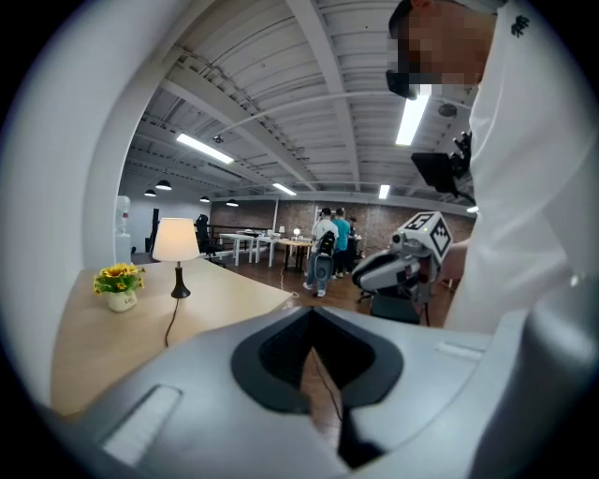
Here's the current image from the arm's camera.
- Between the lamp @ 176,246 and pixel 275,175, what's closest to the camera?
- The lamp @ 176,246
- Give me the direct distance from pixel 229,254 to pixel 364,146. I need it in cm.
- Around 447.5 centimetres
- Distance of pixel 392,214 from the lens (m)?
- Around 4.720 metres
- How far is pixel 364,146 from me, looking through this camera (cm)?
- Around 250.1 centimetres
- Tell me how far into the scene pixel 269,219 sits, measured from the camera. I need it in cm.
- Around 526.4 centimetres
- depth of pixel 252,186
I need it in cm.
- Around 498.3 centimetres
